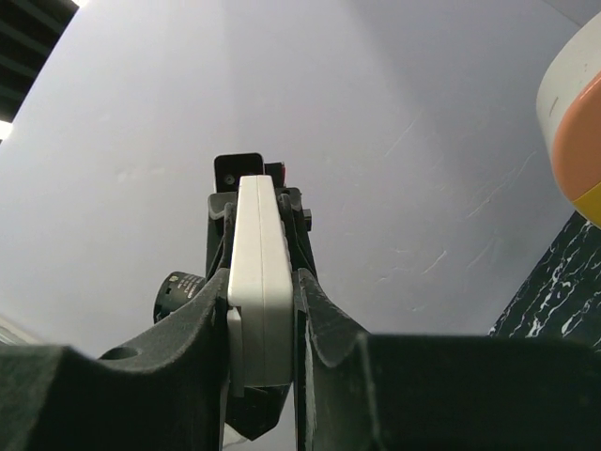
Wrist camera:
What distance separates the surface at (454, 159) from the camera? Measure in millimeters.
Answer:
739
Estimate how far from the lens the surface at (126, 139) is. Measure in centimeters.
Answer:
74.1
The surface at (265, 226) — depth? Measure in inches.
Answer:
6.6
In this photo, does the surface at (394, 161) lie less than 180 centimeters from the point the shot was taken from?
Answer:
Yes
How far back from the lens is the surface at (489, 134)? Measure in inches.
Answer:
28.9
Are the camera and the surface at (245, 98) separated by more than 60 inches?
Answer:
No
